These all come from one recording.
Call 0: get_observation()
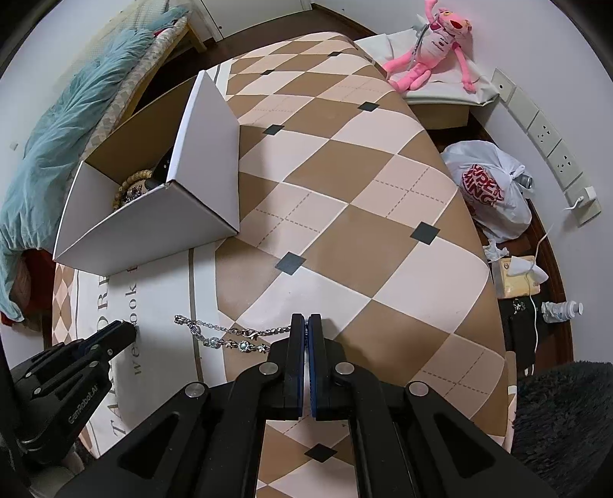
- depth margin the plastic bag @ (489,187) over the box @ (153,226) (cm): 25.9
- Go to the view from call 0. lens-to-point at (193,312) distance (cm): 15.0
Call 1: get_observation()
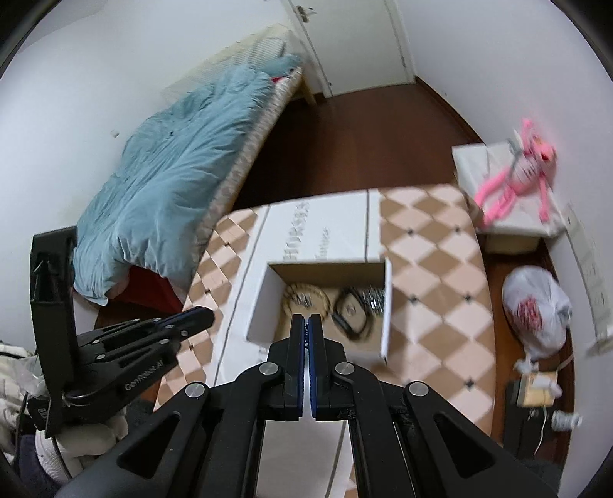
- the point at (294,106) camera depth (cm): 215.5
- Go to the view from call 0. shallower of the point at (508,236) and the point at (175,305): point at (175,305)
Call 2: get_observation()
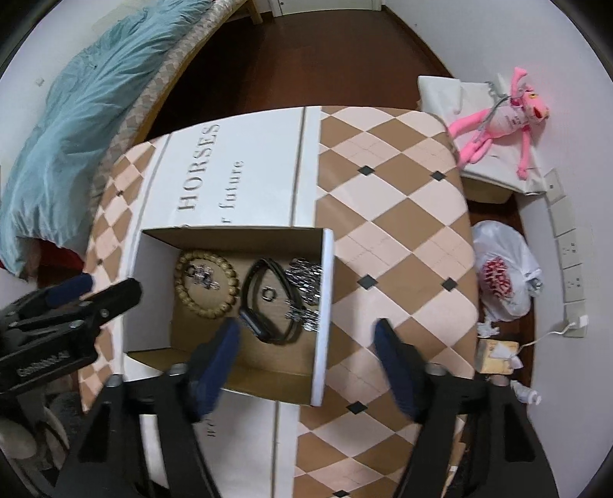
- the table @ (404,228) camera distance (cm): 22.2
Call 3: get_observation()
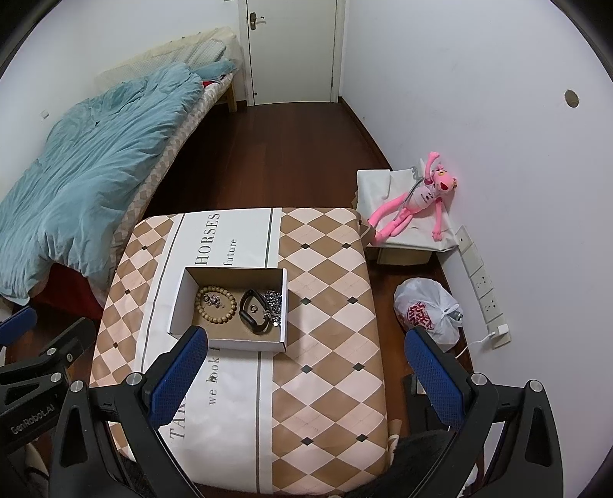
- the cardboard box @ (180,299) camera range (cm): 34.7
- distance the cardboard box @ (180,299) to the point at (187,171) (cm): 136.1
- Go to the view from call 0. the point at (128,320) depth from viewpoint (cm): 16.3
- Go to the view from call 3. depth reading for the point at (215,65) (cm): 136.2
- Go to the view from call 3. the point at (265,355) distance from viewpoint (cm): 35.5
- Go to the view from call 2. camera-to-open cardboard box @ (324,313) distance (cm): 14.3
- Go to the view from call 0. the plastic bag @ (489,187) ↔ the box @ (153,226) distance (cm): 55.8
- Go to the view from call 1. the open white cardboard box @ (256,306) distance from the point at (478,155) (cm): 95.0
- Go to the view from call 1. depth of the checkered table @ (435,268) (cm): 32.3
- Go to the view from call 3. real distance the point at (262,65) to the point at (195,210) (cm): 165.0
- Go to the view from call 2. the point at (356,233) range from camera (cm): 22.8
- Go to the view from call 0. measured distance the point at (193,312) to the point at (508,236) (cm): 69.3
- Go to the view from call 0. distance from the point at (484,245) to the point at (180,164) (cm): 66.7
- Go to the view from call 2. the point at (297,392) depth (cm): 15.0
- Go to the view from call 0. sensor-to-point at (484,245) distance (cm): 50.2
